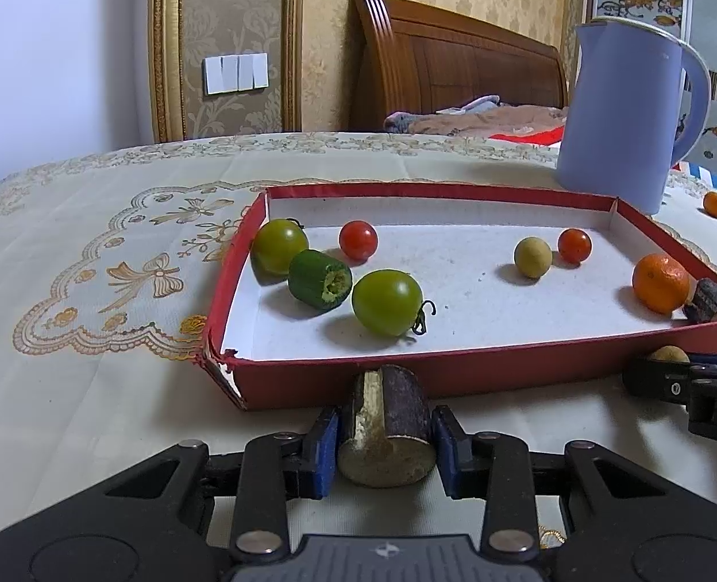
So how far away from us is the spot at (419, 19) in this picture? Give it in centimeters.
Looking through the camera, the spot at (419, 19) is about 123.2 centimeters away.
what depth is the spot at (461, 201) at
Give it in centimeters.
The estimated depth of the spot at (461, 201) from the camera is 33.1 centimeters.
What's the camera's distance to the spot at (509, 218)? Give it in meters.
The spot at (509, 218) is at a depth of 0.340 meters.
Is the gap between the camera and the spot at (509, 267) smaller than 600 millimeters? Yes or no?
yes
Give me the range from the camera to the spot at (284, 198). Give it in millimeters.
The distance between the lens and the spot at (284, 198) is 314 millimeters.
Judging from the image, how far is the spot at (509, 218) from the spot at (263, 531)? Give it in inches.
The direct distance between the spot at (509, 218) and the spot at (263, 531) works out to 12.9 inches.
